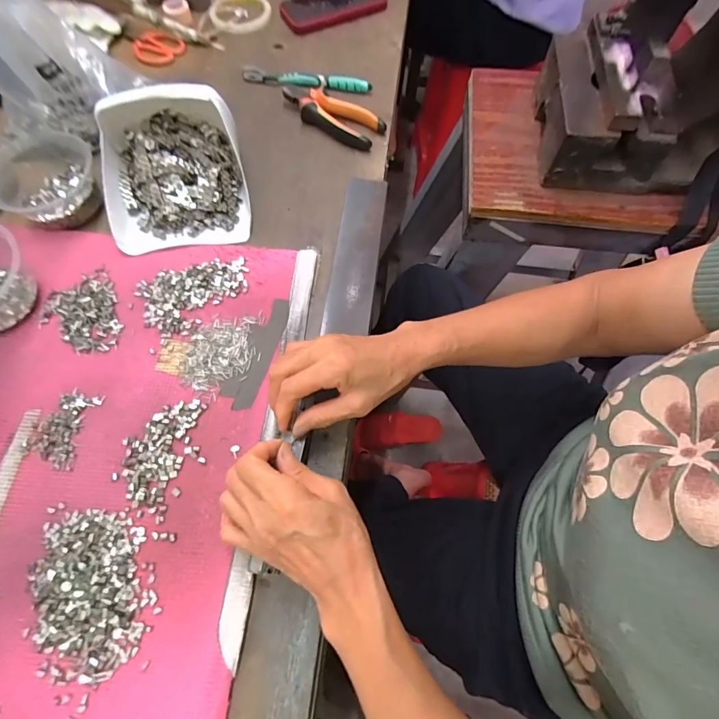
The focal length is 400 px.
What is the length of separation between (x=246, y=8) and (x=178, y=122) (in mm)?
350

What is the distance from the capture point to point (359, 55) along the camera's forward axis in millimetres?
622

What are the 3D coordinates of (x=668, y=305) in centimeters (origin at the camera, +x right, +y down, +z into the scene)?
(23.7, -4.1, 30.9)

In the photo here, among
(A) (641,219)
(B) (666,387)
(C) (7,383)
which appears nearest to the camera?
(B) (666,387)

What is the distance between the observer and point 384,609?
26.1 centimetres

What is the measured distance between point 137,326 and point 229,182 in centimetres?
19.7

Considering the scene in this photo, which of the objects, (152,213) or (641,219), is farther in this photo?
(641,219)

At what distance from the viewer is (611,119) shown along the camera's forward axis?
0.47 m

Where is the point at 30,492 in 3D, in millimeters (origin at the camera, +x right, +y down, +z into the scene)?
(-284, 115, 347)

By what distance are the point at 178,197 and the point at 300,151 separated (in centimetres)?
17.7

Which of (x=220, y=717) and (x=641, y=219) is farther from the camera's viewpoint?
(x=641, y=219)

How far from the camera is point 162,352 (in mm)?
400

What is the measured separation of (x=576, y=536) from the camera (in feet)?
1.00

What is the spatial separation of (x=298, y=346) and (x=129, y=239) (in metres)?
0.25

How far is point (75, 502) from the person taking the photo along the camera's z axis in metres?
0.34

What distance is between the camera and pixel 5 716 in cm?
28.5

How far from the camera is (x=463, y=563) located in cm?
50.1

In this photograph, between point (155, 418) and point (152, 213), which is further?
point (152, 213)

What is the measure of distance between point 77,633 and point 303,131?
0.59m

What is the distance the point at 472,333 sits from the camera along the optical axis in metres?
0.36

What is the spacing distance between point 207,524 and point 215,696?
0.12 meters

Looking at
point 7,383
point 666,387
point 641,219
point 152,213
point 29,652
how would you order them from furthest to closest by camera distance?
point 641,219, point 152,213, point 7,383, point 29,652, point 666,387

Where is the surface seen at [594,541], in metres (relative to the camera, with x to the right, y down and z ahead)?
(0.163, 0.127, 0.280)
